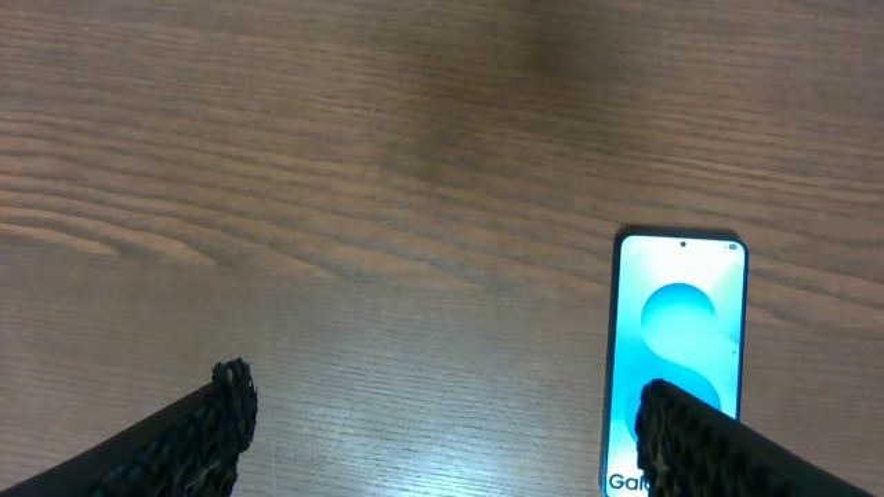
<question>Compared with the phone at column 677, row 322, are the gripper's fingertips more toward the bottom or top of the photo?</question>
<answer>bottom</answer>
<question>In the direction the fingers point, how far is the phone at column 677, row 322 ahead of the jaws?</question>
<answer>14.3 centimetres</answer>
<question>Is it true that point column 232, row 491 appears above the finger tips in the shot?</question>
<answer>no</answer>
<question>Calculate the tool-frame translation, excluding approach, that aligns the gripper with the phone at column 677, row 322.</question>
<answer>13.4 centimetres to the right, 7.9 centimetres down</answer>
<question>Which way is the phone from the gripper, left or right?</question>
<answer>right</answer>
